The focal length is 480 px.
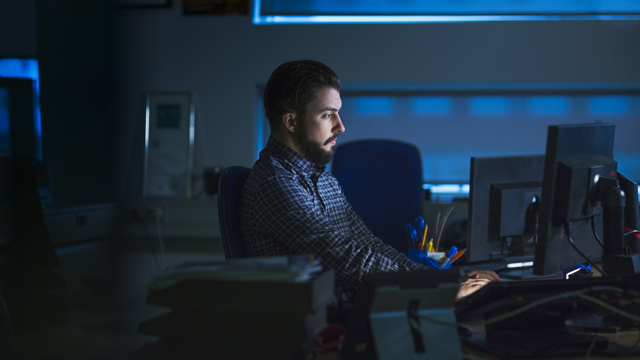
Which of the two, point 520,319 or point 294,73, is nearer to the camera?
point 520,319

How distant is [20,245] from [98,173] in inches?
35.8

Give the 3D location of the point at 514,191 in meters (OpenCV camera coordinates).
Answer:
(0.54, 0.03, 1.34)

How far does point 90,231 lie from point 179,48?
1.15 metres

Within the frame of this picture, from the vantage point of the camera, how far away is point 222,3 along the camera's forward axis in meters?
2.77

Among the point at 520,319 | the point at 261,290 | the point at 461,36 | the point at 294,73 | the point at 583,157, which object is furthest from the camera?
the point at 461,36

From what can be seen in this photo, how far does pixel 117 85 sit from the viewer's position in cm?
287

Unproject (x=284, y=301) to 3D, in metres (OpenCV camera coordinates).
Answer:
(-0.05, 0.16, 0.65)

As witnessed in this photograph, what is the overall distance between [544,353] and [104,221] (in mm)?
2419

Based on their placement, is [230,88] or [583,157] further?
[230,88]

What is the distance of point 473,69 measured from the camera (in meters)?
2.70

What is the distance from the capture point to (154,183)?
2.76 meters

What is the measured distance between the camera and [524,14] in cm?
271

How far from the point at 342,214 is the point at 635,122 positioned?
2227mm

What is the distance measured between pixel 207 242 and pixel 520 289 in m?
2.14

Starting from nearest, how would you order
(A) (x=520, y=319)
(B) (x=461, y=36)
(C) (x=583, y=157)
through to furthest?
(A) (x=520, y=319) → (C) (x=583, y=157) → (B) (x=461, y=36)

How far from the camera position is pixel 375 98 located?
2910 millimetres

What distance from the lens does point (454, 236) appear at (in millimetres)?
2260

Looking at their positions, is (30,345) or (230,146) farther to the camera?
(230,146)

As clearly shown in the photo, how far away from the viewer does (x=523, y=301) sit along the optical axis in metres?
0.83

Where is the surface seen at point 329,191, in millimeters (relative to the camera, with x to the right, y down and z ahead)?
(32, 36, 1564)

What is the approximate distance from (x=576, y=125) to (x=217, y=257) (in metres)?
2.11

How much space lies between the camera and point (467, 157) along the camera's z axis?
2.90 meters
